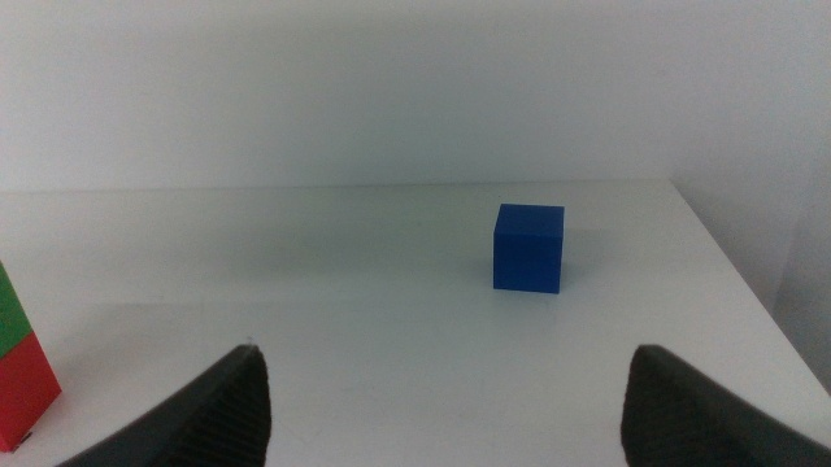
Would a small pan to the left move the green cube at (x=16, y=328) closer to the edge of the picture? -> no
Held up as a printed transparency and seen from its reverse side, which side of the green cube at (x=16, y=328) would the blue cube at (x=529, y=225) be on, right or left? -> left
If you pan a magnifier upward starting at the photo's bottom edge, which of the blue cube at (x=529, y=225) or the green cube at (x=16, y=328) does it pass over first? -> the green cube
